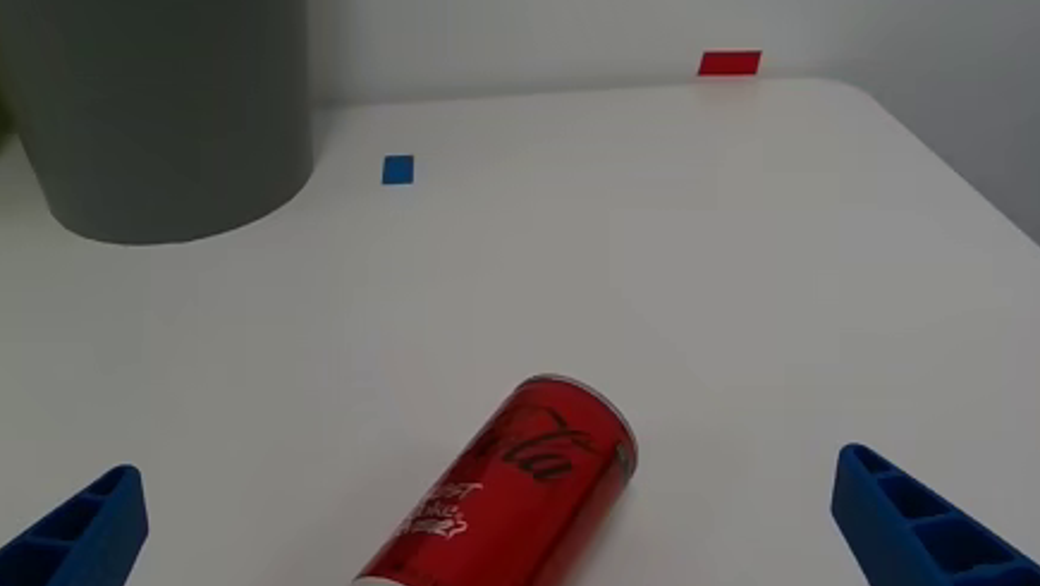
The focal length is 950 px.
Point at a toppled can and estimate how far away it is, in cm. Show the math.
Pixel: (498, 544)
Edges: (419, 502), (555, 582)
Size in pixels = √((555 - 419)² + (582 - 502)²) = 158 px
Real size ≈ 4.7 cm
Distance = focal length × real size / size in pixels = 950 × 4.7 / 158 = 28.3 cm
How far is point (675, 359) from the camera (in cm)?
41.9
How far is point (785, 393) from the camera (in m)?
0.397
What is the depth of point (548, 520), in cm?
28.7
